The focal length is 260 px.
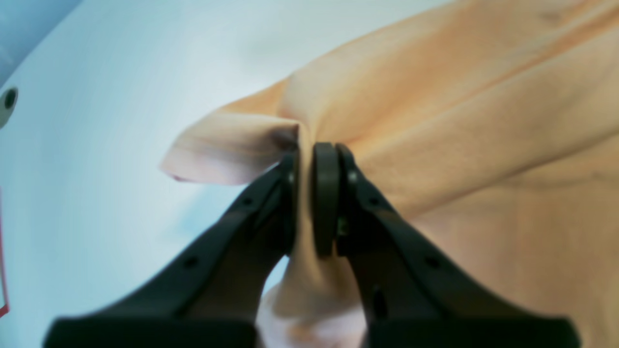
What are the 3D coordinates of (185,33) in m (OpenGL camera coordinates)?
(-0.140, 0.156, -0.283)

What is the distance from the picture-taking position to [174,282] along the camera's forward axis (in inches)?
2.19

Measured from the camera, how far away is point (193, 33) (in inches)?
10.96

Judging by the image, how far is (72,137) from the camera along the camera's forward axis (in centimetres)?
31.0

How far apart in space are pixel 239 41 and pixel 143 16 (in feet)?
0.580

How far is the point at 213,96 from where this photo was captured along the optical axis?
0.799 feet

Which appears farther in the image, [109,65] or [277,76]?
[109,65]

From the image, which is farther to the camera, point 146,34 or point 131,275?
point 146,34

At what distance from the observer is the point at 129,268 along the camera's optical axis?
23.0cm

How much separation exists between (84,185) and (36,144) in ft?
0.431

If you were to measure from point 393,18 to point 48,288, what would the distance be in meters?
0.402

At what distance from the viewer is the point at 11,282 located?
0.905 ft

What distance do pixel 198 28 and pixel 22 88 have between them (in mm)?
334

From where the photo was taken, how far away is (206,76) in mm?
254

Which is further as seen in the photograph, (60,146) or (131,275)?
(60,146)

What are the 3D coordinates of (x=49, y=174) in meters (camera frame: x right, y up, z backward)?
(-0.314, 0.003, -0.306)

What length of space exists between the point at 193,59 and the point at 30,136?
0.272m

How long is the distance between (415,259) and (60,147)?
42.0 centimetres

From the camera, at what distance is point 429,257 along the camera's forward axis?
0.064 metres

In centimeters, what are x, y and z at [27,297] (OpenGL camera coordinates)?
(-29.6, -12.5, -26.3)

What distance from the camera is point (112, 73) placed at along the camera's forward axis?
317 millimetres
